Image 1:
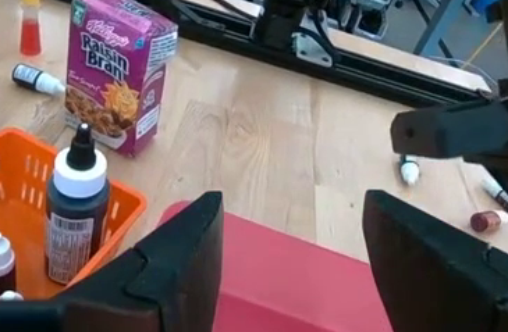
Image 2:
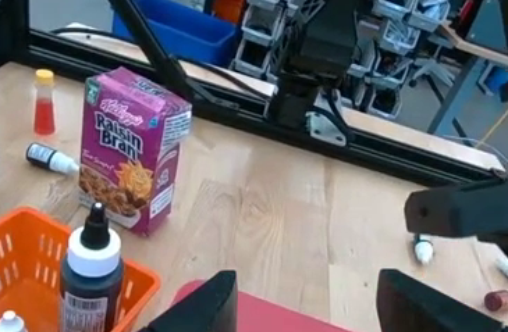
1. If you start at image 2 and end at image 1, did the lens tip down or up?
down
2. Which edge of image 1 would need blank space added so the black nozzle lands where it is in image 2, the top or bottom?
top
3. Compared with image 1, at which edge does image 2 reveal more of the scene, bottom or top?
top
